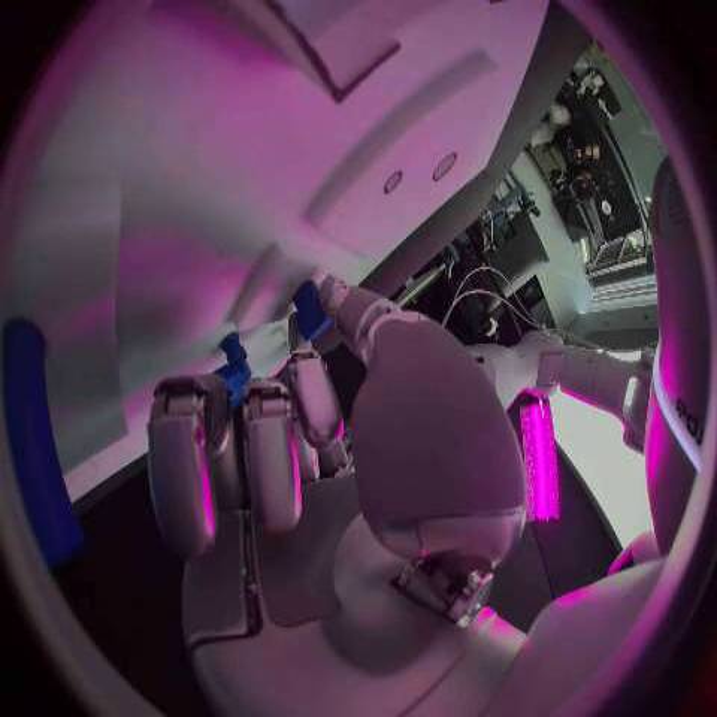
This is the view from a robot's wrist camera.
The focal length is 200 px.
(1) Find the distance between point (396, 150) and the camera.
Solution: 7.0 centimeters
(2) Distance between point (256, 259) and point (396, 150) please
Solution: 7.5 centimeters
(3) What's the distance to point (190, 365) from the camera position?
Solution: 10.5 centimeters
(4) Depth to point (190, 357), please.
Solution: 9.8 centimeters
